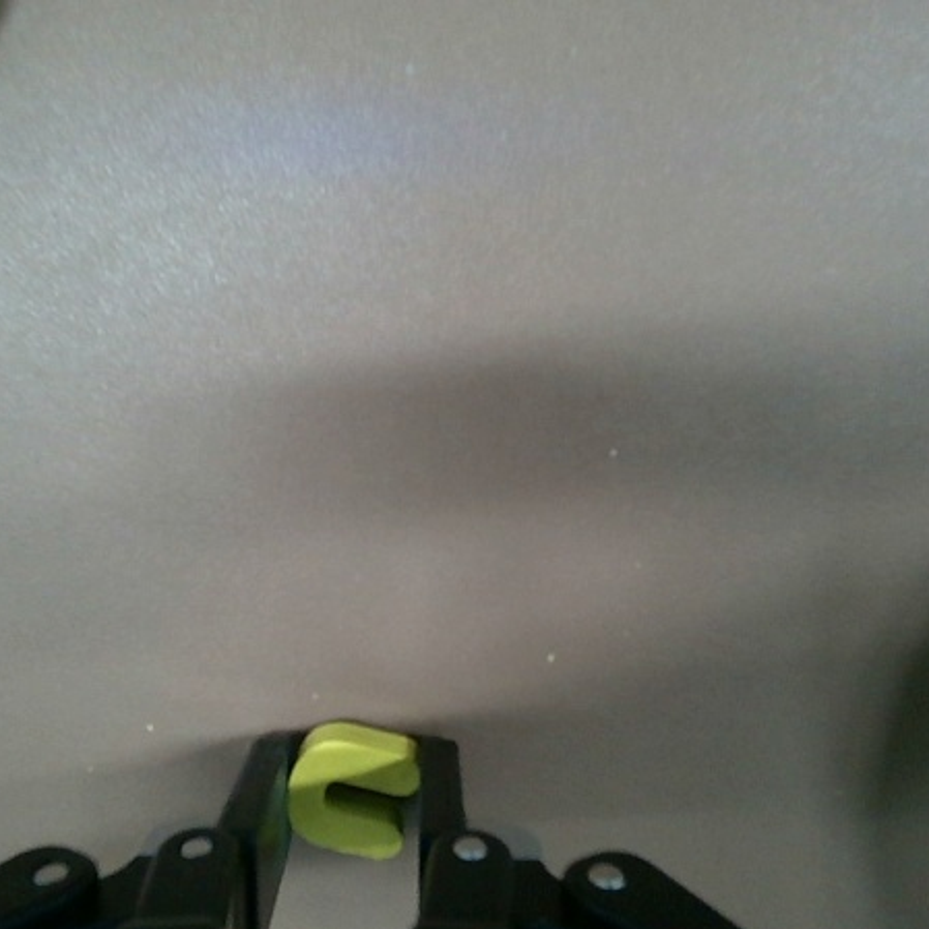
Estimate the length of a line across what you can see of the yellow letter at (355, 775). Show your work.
Physical size ≈ 2.4 cm
Endpoints: (338, 850), (366, 727)
Apparent size = sqrt((366 - 338)^2 + (850 - 727)^2) = 126 px
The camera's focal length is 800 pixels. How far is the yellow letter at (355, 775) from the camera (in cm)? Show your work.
Distance = focal length * physical size / apparent size = 800 * 2.4 / 126 = 15.2 cm
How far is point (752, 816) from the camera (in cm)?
16.0
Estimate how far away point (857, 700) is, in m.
0.154
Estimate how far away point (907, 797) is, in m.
0.158
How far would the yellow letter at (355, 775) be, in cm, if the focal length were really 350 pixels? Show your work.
Distance = focal length * physical size / apparent size = 350 * 2.4 / 126 = 6.7 cm
